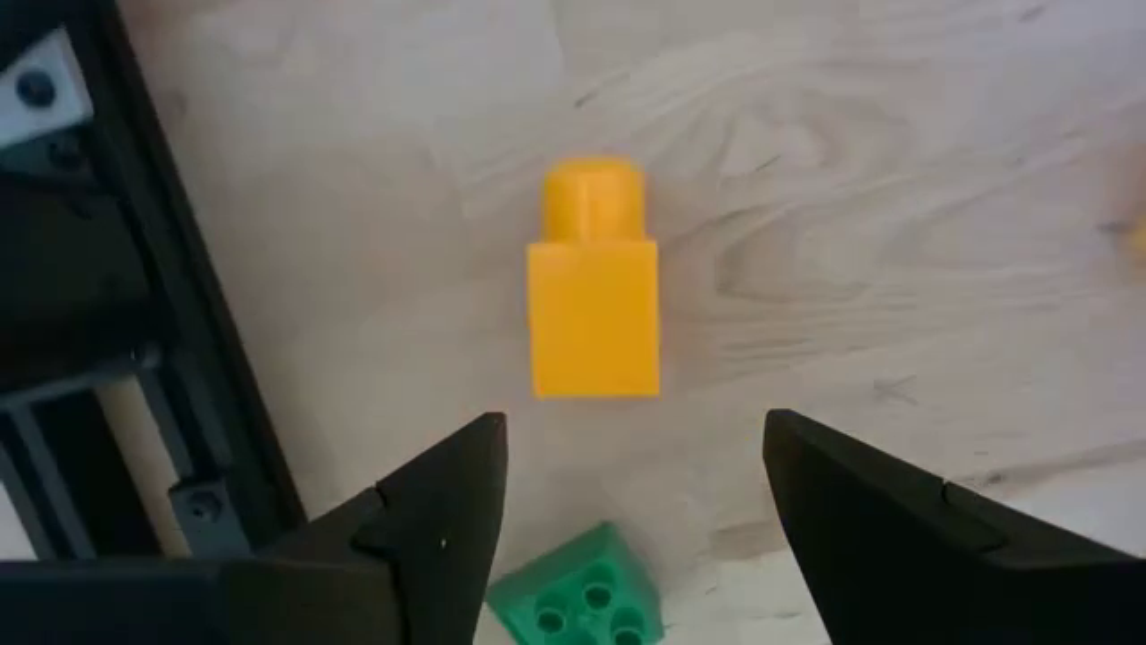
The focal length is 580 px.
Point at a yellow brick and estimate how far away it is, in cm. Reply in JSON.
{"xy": [595, 296], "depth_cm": 14.4}
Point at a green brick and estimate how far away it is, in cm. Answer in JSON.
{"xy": [572, 593], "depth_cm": 17.5}
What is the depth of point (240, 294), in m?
0.18
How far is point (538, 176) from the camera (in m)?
0.17
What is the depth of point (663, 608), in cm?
19.2
